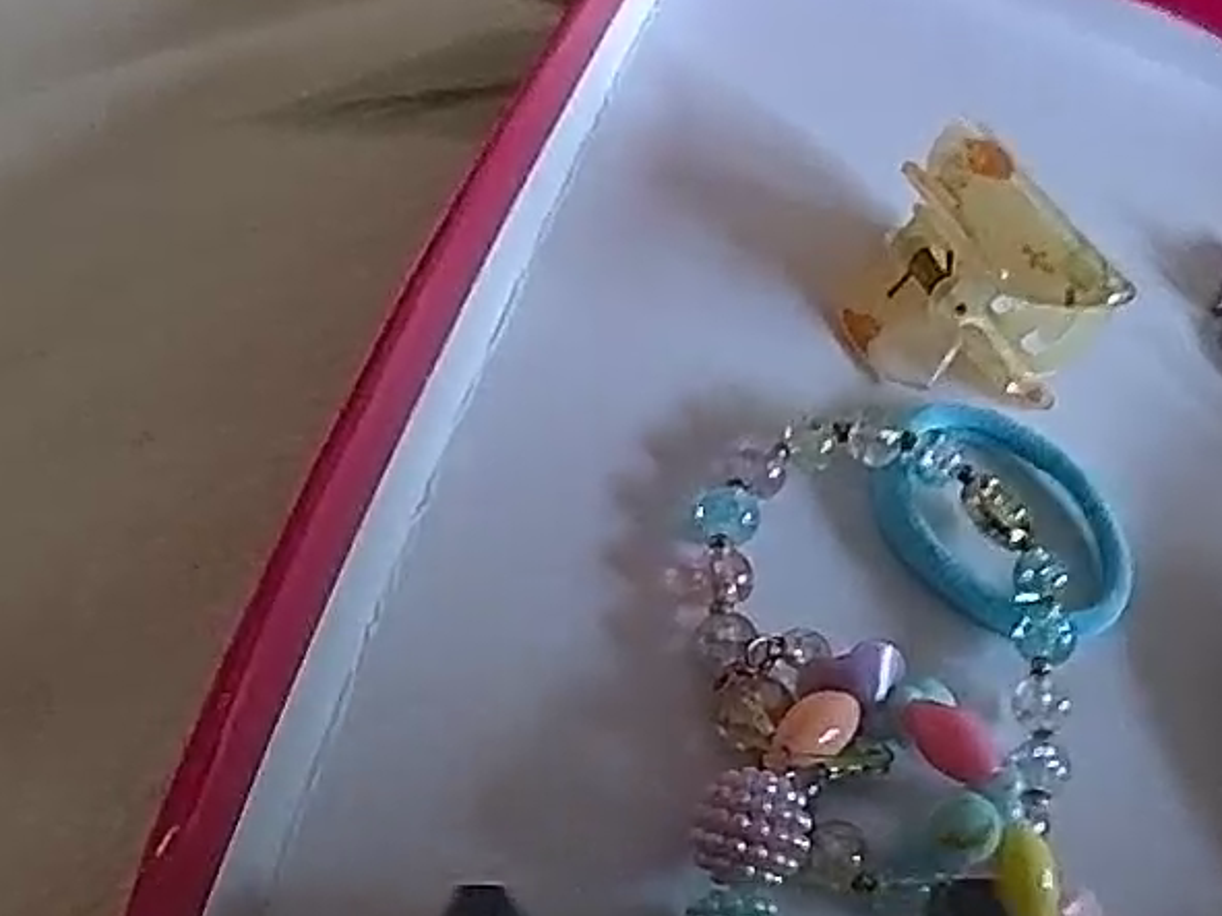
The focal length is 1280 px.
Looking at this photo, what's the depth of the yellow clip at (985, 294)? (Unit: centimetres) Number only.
18.3
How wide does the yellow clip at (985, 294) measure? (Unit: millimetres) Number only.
34
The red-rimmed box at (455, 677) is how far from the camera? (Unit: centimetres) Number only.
15.0
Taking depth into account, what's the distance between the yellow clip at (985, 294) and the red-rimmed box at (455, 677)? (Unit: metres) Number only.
0.095
